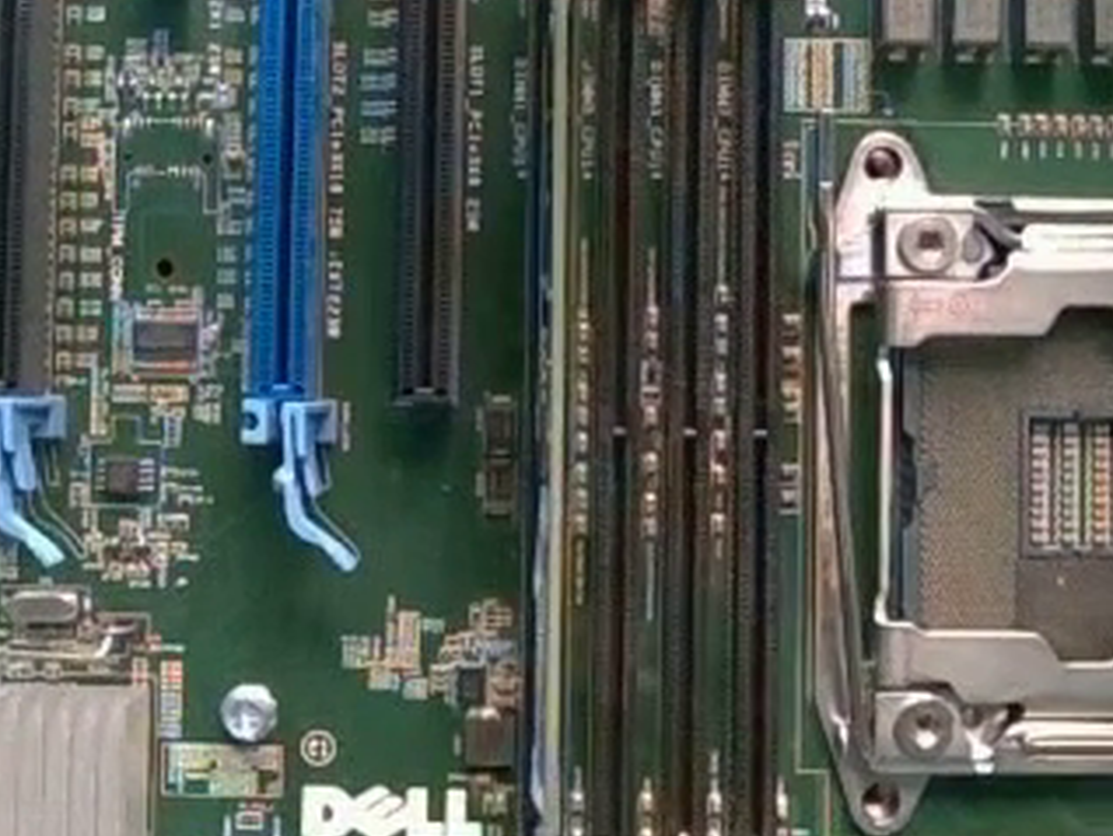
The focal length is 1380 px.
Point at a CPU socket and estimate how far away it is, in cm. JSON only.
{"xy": [1072, 397], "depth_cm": 20.3}
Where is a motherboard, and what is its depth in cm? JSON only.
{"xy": [449, 215], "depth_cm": 20.2}
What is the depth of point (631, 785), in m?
0.200
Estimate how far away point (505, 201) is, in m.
0.208
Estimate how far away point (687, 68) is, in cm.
20.6
